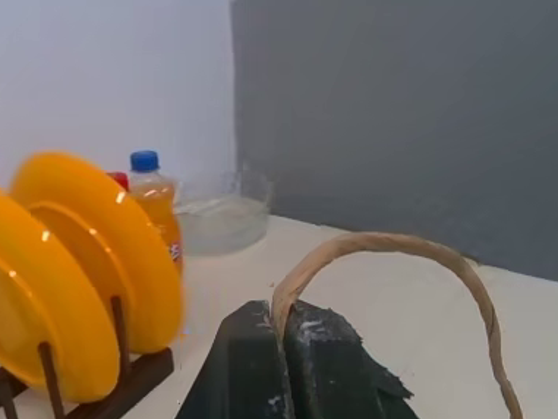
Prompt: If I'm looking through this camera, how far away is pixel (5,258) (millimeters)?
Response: about 354mm

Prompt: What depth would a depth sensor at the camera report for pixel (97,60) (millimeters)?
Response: about 642mm

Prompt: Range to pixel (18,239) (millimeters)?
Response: about 349mm

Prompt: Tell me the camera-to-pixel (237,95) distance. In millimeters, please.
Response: about 862mm

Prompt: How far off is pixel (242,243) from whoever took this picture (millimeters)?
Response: about 718mm

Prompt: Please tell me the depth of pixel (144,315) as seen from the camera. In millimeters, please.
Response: about 439mm

